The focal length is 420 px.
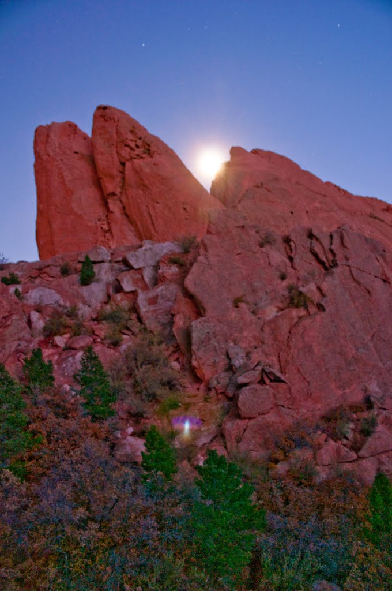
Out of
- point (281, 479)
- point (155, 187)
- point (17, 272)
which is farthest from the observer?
point (155, 187)

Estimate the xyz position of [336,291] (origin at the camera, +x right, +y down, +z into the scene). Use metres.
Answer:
(6.18, -0.16, 18.62)

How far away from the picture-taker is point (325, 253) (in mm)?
21562

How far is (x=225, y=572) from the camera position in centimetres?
859

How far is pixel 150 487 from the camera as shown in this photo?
34.3 feet

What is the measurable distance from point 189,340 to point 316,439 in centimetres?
677

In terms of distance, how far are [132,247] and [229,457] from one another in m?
16.2

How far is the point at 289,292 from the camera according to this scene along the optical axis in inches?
782

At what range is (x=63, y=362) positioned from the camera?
1711 centimetres

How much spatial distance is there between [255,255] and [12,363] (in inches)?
478

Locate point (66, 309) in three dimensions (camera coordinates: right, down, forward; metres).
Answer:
(-6.44, 0.67, 21.14)

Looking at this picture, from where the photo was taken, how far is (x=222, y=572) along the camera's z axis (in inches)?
336

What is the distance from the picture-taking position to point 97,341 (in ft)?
61.7

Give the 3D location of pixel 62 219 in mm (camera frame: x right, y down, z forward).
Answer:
(-9401, -5381, 29906)

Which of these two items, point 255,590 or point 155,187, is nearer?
point 255,590

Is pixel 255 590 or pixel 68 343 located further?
pixel 68 343

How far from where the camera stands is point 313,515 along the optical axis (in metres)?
10.7

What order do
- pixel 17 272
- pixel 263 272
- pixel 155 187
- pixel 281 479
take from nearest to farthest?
pixel 281 479
pixel 263 272
pixel 17 272
pixel 155 187

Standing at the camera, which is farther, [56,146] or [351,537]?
[56,146]

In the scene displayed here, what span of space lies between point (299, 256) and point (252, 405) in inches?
403

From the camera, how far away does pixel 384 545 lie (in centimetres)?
980

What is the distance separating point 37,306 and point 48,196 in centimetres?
1285

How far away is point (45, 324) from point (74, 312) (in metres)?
1.74
